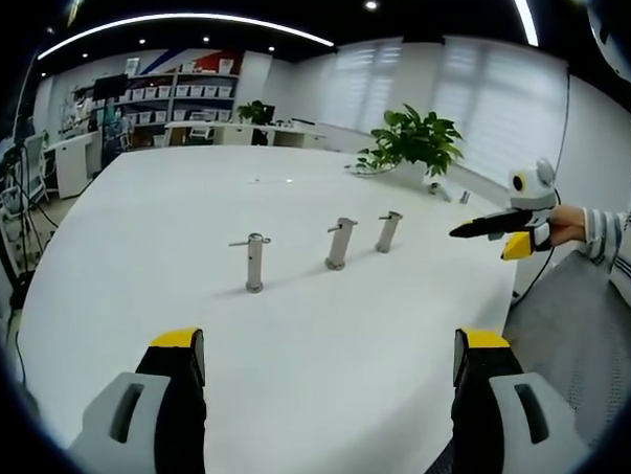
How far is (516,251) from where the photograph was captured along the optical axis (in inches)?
6.88

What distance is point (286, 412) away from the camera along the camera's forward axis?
0.119 meters

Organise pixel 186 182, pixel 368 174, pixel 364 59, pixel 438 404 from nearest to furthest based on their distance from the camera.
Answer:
pixel 438 404 < pixel 186 182 < pixel 368 174 < pixel 364 59

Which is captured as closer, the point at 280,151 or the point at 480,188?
the point at 280,151

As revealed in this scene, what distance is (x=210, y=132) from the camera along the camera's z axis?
3.763 metres

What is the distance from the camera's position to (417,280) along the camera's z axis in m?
0.291

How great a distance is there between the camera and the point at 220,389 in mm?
123

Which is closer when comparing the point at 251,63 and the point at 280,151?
the point at 280,151

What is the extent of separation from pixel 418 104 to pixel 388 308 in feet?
10.025

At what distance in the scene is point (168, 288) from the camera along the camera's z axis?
191 mm

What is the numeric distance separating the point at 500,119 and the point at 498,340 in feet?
8.893

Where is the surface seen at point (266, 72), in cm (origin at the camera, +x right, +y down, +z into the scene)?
(-124.1, -395.5, 419.7)

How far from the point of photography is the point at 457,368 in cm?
7.6

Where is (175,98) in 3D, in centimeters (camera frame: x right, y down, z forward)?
(-301.5, -289.7, 331.9)

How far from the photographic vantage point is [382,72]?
2.653 metres

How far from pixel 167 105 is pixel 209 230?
16.692ft

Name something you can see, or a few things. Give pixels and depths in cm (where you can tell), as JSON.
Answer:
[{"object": "table", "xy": [124, 295]}, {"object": "cotter pin", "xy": [250, 243], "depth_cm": 19.2}]

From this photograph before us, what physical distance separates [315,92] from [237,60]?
208.5cm
